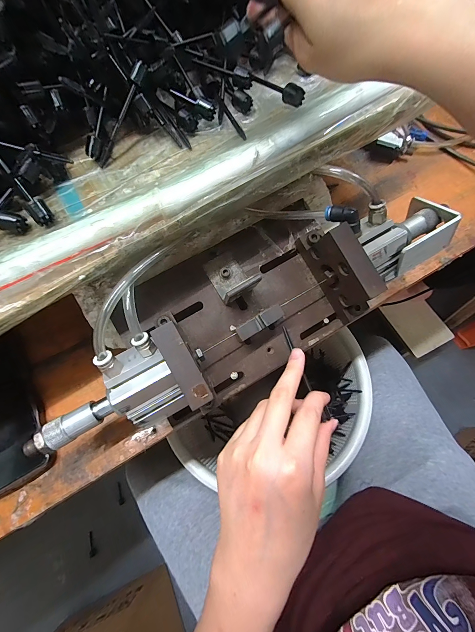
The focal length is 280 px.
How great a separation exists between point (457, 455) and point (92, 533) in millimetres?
1012

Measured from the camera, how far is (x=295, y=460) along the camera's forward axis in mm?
169

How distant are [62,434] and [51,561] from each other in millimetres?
992

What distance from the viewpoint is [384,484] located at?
0.38 m

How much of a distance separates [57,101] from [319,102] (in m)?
0.22

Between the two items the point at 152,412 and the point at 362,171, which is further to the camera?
the point at 362,171

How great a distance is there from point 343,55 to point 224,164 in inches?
4.07

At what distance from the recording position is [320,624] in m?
0.27

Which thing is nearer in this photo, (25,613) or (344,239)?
(344,239)

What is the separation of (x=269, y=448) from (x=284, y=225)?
0.772 ft

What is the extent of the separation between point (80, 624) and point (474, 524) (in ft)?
2.90

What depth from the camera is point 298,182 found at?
0.34 m

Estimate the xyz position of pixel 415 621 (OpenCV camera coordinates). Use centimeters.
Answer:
(13.0, 22.3, 20.5)

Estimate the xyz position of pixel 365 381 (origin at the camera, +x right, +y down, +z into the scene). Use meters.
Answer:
(0.217, 0.112, 0.477)

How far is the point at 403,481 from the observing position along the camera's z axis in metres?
0.37

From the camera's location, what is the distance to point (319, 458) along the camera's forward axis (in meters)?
0.20

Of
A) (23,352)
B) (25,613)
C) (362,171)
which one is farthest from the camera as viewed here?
(25,613)

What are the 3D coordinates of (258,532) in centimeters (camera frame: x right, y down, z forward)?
(1.3, 13.1, 17.0)

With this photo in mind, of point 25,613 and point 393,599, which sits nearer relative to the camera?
point 393,599

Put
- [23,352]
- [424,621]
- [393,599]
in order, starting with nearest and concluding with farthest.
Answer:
[424,621]
[393,599]
[23,352]

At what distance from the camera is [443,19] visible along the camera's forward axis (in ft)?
0.52

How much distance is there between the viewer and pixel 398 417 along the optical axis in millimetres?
435

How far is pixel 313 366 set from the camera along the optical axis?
1.915 feet
